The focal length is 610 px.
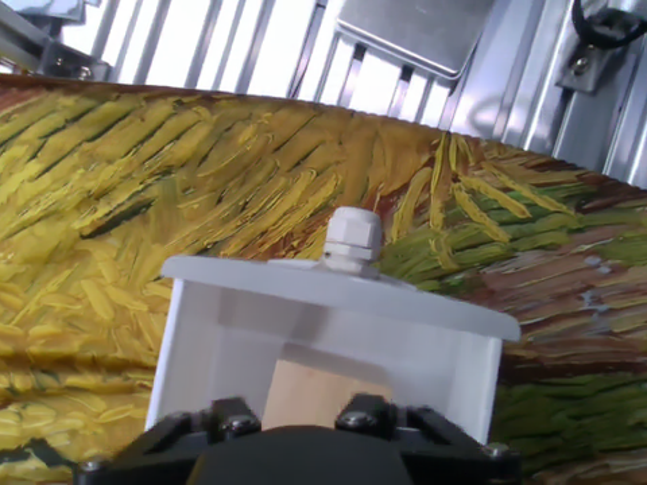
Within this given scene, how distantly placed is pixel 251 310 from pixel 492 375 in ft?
0.486

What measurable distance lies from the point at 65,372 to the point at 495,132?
0.377m

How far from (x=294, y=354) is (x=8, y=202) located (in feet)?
0.899

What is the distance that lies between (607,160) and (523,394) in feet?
0.606

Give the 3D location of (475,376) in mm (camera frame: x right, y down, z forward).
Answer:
(72, 63, 290)

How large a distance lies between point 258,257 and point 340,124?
0.121 m

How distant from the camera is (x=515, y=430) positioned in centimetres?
46.0

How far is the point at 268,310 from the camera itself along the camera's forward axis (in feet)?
1.196

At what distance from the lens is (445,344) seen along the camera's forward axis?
0.335 metres

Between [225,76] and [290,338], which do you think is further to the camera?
[225,76]

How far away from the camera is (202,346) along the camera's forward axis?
0.346 m

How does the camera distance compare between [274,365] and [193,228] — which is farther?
[193,228]

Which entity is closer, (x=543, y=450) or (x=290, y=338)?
(x=290, y=338)

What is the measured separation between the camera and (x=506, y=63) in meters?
0.467

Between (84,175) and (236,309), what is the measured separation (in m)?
0.197

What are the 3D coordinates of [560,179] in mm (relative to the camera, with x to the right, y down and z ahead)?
(176, -47, 458)

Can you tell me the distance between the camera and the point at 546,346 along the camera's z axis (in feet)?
1.505

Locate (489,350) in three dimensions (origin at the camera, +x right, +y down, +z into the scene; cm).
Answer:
(7.6, 5.0, 28.1)

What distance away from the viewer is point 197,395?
13.55 inches

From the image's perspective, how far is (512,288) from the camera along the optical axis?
18.14 inches

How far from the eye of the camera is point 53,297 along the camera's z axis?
1.560 ft
